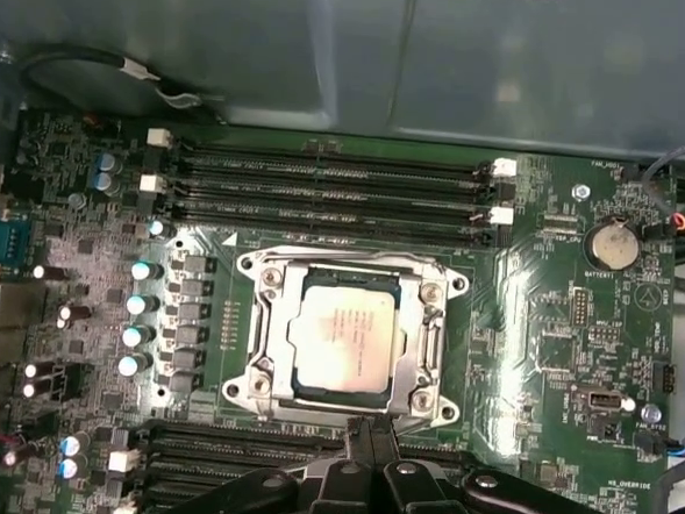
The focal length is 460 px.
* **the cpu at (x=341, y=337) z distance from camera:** 195 millimetres.
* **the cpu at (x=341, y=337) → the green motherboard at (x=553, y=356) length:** 93 millimetres.
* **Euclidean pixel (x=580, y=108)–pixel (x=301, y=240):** 122 millimetres.
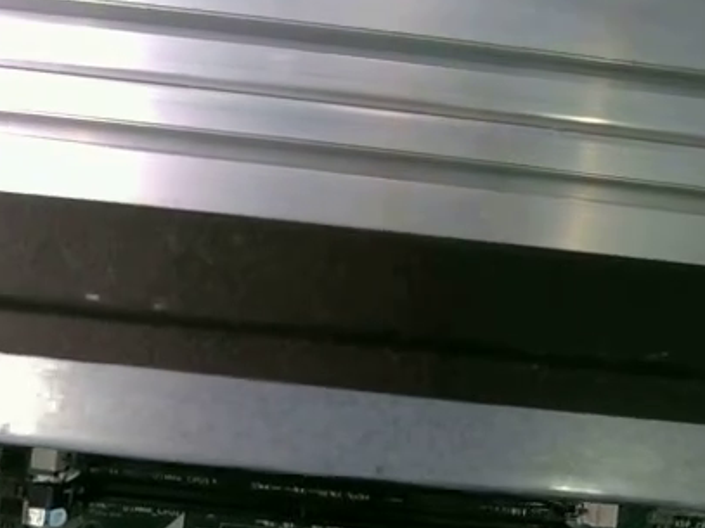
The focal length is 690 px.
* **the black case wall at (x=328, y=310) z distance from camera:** 50 millimetres.
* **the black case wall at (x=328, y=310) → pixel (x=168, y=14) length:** 209 millimetres.
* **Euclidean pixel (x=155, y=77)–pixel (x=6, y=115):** 51 millimetres.
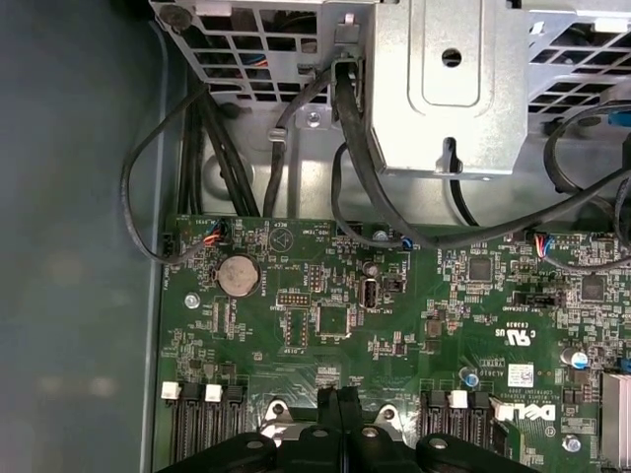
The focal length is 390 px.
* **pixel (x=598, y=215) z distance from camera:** 209 millimetres.
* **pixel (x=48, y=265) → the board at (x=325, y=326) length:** 124 millimetres.
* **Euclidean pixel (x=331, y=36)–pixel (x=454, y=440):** 137 millimetres.
